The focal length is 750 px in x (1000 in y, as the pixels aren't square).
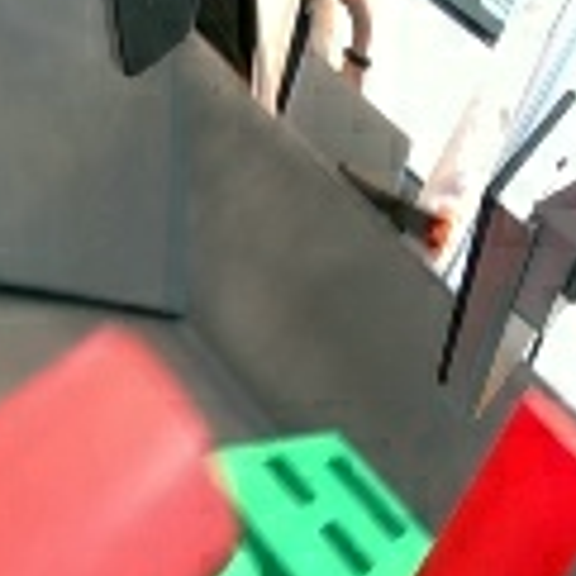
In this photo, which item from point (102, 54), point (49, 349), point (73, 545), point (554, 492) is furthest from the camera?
point (102, 54)

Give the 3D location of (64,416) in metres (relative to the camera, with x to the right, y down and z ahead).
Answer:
(-0.046, 0.020, 0.149)

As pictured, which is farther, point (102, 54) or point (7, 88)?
point (102, 54)

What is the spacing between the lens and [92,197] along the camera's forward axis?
52.6 centimetres

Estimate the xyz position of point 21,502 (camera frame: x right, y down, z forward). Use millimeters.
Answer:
(-50, 30, 137)

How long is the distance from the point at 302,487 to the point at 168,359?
174 millimetres

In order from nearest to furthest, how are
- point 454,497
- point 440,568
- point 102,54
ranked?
point 440,568 < point 454,497 < point 102,54

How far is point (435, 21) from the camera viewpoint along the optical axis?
2719mm

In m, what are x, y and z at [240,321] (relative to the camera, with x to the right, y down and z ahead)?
(-0.039, 0.020, 0.600)

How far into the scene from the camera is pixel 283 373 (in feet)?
1.904

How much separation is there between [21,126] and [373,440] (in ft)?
0.969

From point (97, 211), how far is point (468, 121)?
299mm

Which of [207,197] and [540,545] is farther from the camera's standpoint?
[207,197]

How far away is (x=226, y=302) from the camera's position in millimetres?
608

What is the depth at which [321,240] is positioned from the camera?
1.954 feet

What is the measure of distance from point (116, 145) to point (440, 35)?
2.322 meters

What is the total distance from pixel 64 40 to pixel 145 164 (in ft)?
0.326

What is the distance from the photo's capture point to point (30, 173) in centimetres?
47.2

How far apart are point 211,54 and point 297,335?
21.1cm

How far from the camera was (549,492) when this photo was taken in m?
0.307

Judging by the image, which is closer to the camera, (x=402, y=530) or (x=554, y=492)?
(x=554, y=492)

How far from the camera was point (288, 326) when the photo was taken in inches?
23.18

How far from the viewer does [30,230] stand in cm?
46.5
